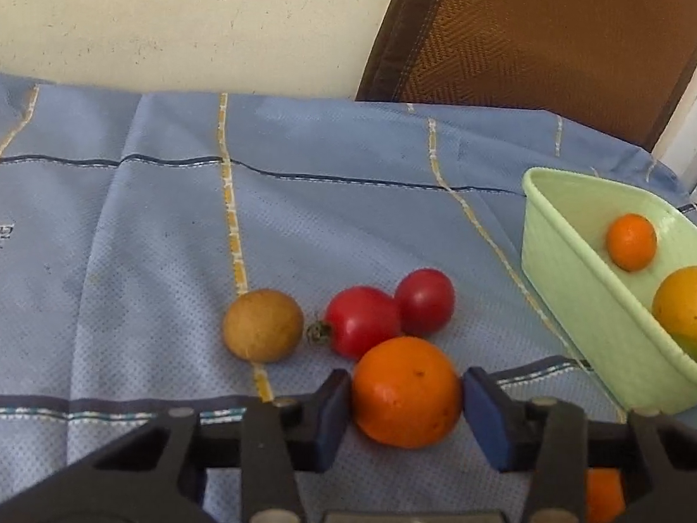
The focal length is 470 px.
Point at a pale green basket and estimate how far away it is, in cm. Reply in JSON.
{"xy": [566, 272], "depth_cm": 23.3}
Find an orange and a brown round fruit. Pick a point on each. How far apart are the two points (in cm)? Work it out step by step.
Orange: pixel (408, 393), depth: about 13.8 cm
Brown round fruit: pixel (262, 324), depth: about 15.7 cm
Offset across the image: about 5.4 cm
Depth offset = 15.7 - 13.8 = 1.9 cm
Straight-line distance = sqrt(offset across the image^2 + depth offset^2) = sqrt(5.4^2 + 1.9^2) = 5.7 cm
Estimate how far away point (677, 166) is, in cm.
54.9
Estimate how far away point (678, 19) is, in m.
0.392
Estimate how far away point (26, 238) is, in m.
0.163
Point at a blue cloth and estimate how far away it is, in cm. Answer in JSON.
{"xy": [87, 242], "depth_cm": 17.6}
